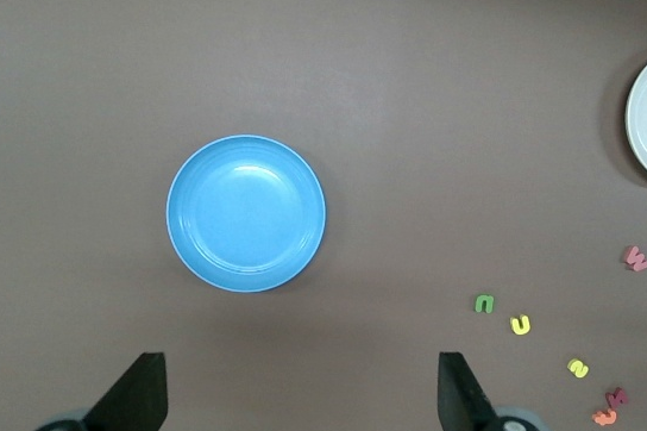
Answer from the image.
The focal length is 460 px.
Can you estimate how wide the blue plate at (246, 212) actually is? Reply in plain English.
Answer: The real width of the blue plate at (246, 212) is roughly 19.9 cm.
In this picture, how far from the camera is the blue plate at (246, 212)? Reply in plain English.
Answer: The blue plate at (246, 212) appears at a camera distance of 59.6 cm.
